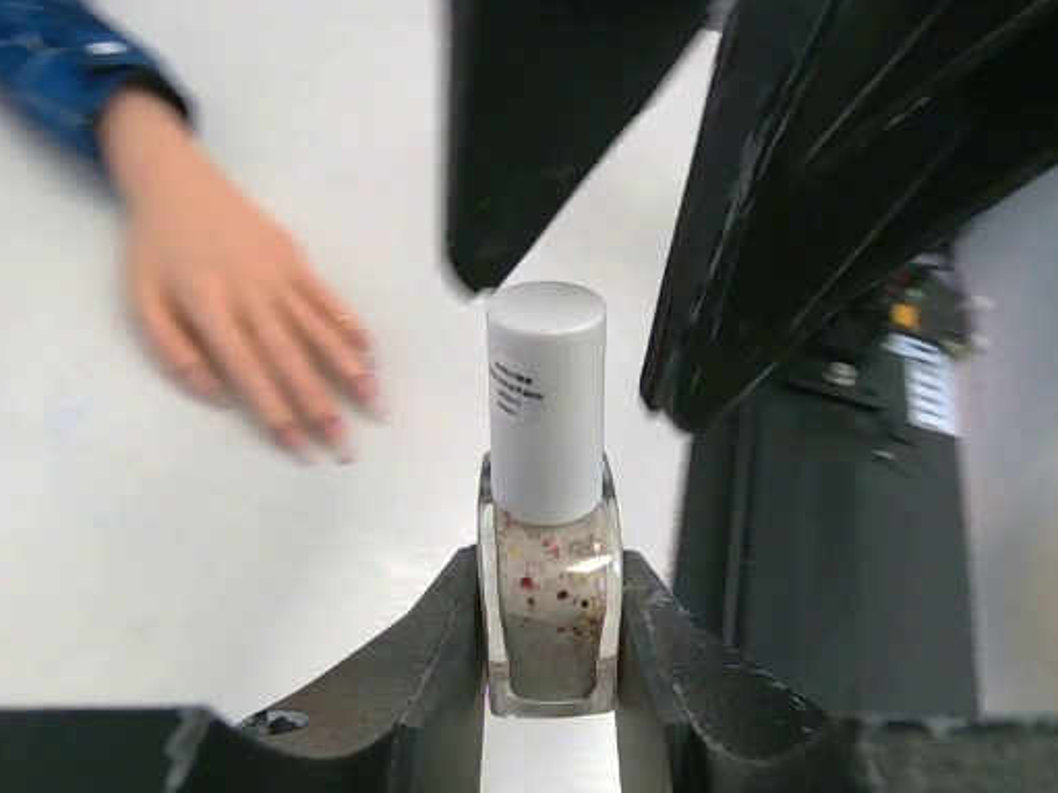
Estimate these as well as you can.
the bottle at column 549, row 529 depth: 11.6 centimeters
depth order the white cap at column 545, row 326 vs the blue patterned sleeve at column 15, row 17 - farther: the blue patterned sleeve
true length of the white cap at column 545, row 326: 3.3 centimeters
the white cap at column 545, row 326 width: 1.5 centimeters
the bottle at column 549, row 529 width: 2.0 centimeters
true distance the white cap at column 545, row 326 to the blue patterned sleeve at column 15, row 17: 51.5 centimeters
